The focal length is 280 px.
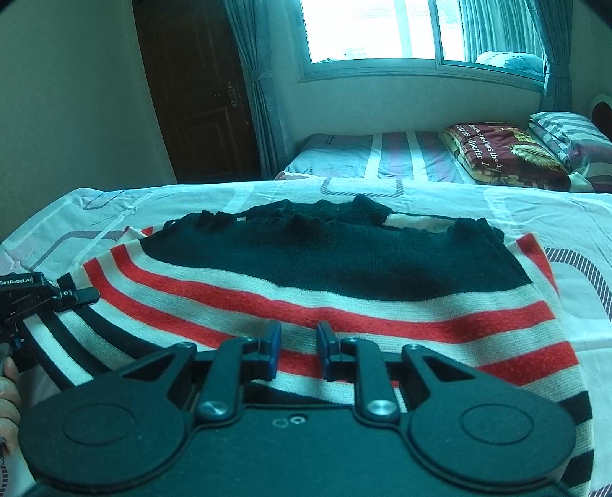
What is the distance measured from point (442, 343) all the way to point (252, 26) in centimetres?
184.1

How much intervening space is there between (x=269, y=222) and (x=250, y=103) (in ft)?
5.507

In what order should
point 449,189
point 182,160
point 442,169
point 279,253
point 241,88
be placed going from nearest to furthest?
point 279,253 < point 449,189 < point 442,169 < point 241,88 < point 182,160

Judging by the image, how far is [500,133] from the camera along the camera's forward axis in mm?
1038

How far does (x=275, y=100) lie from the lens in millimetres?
1546

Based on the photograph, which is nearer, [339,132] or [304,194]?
[304,194]

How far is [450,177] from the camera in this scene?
1027 millimetres

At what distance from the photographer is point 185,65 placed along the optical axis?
1.569 metres

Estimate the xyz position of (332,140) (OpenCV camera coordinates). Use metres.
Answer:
(0.187, -0.722, 1.571)

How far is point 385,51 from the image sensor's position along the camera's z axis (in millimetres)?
1393

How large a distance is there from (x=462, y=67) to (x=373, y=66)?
56.8cm

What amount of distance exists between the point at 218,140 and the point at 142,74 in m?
0.914

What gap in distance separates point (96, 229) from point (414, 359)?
549mm

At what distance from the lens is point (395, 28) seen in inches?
49.97

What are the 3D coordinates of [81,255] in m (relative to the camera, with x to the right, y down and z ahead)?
(-0.354, -0.012, 0.361)

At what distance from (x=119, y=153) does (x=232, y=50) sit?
1.074 metres

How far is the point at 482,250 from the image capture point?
20.2 centimetres

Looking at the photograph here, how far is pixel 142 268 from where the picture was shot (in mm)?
268

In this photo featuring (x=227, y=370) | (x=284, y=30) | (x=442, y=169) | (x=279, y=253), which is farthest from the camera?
(x=284, y=30)

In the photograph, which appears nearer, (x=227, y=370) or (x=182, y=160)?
(x=227, y=370)

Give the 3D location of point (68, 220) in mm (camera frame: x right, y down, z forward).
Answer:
(-541, -99, 496)

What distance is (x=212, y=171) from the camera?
6.770 feet

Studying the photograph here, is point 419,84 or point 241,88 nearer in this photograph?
point 419,84
